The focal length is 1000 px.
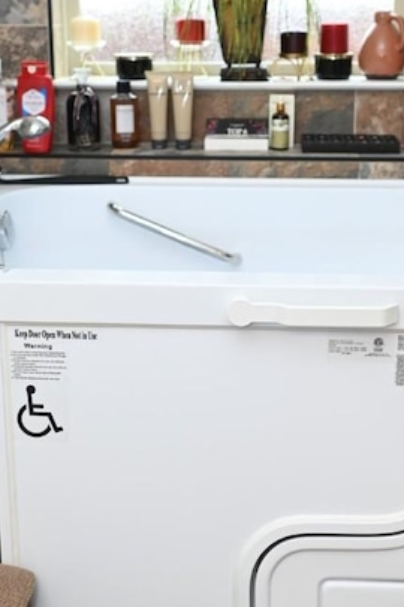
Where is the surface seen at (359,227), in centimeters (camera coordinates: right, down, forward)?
(37, -18, 233)

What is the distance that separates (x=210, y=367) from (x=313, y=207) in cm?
88

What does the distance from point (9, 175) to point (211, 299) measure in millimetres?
1026

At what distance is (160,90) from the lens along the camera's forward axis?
8.23 feet

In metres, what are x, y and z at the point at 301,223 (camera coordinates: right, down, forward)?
(0.23, -0.19, 2.34)

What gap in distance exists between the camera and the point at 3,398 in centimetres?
158

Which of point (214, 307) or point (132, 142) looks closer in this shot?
point (214, 307)

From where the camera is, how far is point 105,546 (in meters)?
1.63

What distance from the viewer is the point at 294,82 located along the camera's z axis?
2538 mm

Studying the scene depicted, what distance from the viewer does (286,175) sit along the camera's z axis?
240 cm

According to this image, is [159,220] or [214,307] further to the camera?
[159,220]

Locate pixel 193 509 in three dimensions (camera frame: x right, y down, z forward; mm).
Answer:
(-13, 322, 1599)

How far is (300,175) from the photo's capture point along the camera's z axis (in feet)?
7.86

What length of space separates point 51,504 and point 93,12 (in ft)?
5.23

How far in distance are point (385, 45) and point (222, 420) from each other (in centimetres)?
133

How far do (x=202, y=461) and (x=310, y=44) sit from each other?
150 centimetres

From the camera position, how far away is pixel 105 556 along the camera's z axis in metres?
1.64

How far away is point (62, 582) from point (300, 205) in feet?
3.46

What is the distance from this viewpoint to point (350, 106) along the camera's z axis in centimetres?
254

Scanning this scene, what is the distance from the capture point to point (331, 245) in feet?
7.69

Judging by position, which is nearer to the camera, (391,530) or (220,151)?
(391,530)
